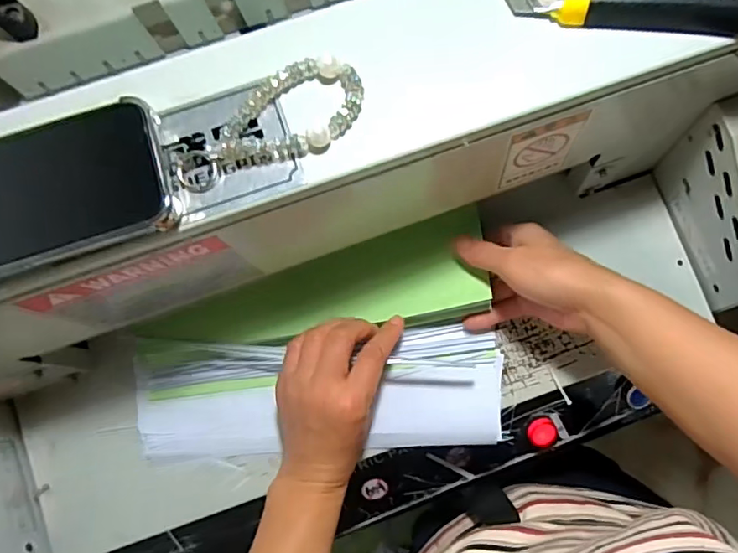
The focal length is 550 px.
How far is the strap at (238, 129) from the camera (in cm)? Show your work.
Opposite edges: (178, 185), (361, 78)
Real span ~ 11.7 cm
Span in pixels = sqrt((361 - 178)**2 + (185 - 78)**2) = 212 px
Depth = focal length * real span / span in pixels = 550 * 11.7 / 212 = 30.4 cm
